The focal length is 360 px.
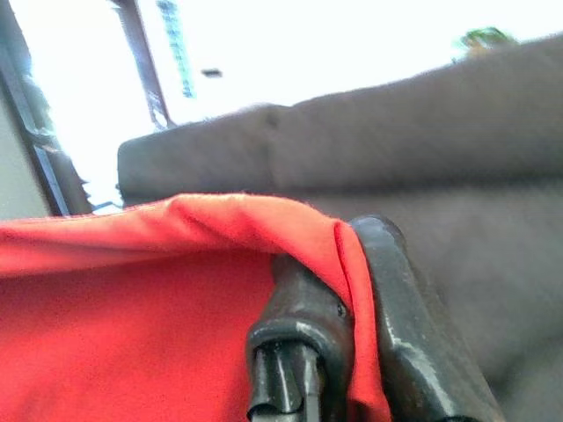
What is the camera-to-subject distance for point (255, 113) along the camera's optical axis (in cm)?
85.0

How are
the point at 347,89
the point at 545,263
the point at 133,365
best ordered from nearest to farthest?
the point at 133,365 → the point at 545,263 → the point at 347,89

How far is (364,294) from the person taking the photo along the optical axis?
58mm

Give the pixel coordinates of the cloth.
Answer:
(132, 298)

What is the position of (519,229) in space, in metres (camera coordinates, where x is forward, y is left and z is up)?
(0.512, -0.343, -0.033)

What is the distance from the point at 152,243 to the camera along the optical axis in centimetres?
7.6

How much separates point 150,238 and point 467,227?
57.5 cm

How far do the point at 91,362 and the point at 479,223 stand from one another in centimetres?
56.2

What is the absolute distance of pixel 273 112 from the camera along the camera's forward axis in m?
0.835

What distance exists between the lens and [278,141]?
2.585ft

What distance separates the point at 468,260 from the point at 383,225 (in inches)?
21.78

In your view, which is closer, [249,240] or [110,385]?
[249,240]

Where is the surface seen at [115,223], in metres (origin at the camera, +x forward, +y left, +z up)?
(0.079, 0.037, -0.004)

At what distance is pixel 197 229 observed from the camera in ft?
0.237

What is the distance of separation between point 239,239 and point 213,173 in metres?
0.829

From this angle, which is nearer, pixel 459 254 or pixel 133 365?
pixel 133 365

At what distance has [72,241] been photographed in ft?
0.272

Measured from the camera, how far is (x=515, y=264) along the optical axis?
50.9 centimetres
